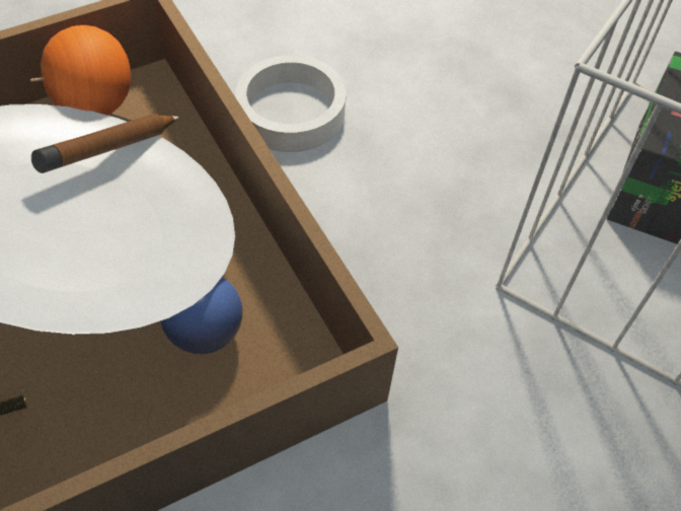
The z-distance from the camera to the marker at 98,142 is fifty-seven centimetres.
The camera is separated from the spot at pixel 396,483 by fifty-two centimetres.
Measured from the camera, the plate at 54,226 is fifty-four centimetres away.
